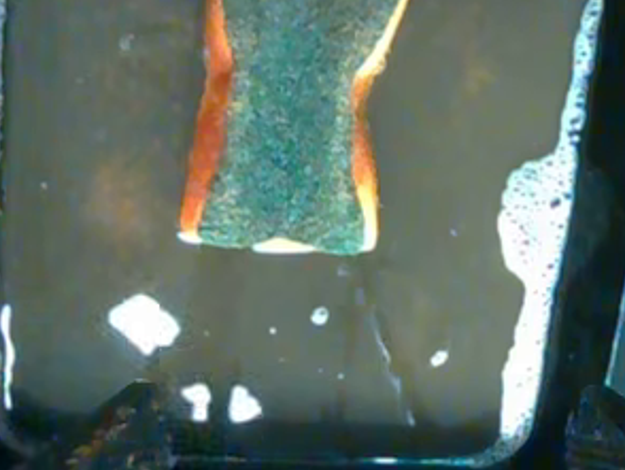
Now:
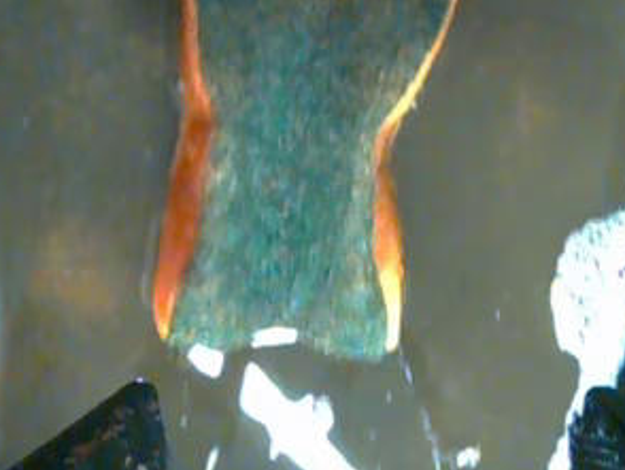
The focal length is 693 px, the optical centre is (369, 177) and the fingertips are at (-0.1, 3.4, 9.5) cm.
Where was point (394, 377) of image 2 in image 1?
[371, 278]
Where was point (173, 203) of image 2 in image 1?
[199, 141]
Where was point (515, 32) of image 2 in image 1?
[462, 9]
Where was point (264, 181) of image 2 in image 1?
[270, 116]
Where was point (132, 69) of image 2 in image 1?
[167, 39]
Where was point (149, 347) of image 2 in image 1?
[176, 262]
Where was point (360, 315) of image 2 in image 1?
[343, 219]
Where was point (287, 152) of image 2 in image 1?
[287, 95]
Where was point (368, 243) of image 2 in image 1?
[348, 160]
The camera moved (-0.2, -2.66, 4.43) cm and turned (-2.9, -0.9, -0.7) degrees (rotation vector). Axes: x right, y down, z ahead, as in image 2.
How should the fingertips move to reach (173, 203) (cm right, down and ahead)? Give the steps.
In image 1: (199, 141)
Lens distortion: small
With the camera's turn undone = (199, 141) rotated by (2.9, 0.9, 0.7) degrees = (211, 104)
Parallax in y = 104 - 203 = -99 px
Pixels from centre = 104 - 177 = -73 px
Depth = (focal length · move down - pixels from centre · move ahead) / parallax = (693 · (-2.66) - (-73) · 4.43) / (-99) = (-1843.38 - (-323.39)) / (-99) = -1519.99 / (-99) = 15.4 cm
Right of the camera = (x - centre x) · depth / focal length = (173 - 369) · 15.4 / 693 = -4.4 cm
Down from the camera = (y - centre y) · depth / focal length = (203 - 177) · 15.4 / 693 = 0.6 cm
From the fingertips = (right, down, depth) - fingertips = (-4.4, 0.6, 15.4) - (-0.1, 3.4, 9.5) = (-4.3, -2.8, 5.9) cm
Between the fingers? no
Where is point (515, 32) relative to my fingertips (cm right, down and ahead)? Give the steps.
In image 1: (462, 9)
Lens distortion: small
With the camera's turn undone = (462, 9) rotated by (2.9, 0.9, 0.7) degrees = (477, -28)
Parallax in y = -28 - 32 = -60 px
Pixels from centre = -28 - 177 = -205 px
Depth = (focal length · move down - pixels from centre · move ahead) / parallax = (693 · (-2.66) - (-205) · 4.43) / (-60) = (-1843.38 - (-908.15)) / (-60) = -935.23 / (-60) = 15.6 cm
Right of the camera = (x - centre x) · depth / focal length = (515 - 369) · 15.6 / 693 = 3.3 cm
Down from the camera = (y - centre y) · depth / focal length = (32 - 177) · 15.6 / 693 = -3.3 cm
From the fingertips = (right, down, depth) - fingertips = (3.3, -3.3, 15.6) - (-0.1, 3.4, 9.5) = (3.4, -6.7, 6.1) cm
Between the fingers? no
